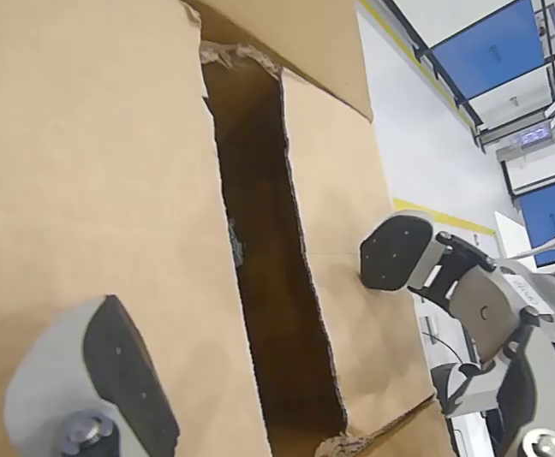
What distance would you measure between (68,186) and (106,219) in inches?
0.57

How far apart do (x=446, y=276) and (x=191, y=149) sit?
0.581 ft

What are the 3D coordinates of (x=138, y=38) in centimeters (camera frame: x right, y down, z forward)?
(-5.4, -7.3, 17.9)

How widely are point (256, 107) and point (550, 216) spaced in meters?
6.341

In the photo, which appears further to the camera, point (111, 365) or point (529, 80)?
point (529, 80)

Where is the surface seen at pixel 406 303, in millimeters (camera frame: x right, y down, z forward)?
(102, 58, 313)

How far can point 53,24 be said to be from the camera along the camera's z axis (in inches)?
5.97

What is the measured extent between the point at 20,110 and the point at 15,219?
0.112 ft

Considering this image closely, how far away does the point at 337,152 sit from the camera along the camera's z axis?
294mm

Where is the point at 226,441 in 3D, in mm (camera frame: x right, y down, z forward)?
(-21, 83, 150)

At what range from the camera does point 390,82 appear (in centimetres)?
303.6

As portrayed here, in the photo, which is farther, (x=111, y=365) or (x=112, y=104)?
(x=112, y=104)

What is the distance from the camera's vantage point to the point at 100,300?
10.8cm

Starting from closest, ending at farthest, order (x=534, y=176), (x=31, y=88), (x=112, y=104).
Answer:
(x=31, y=88)
(x=112, y=104)
(x=534, y=176)

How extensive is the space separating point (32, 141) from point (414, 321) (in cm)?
27.7

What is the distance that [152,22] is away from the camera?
0.189 metres

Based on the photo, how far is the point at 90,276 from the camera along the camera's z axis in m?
0.131

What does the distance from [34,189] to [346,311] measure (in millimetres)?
180

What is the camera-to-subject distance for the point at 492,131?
5.094 metres

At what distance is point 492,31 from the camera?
359.2 cm

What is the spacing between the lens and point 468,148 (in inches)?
175.04

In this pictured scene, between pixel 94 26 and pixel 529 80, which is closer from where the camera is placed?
pixel 94 26

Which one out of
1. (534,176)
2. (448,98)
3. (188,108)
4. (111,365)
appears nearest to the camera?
(111,365)
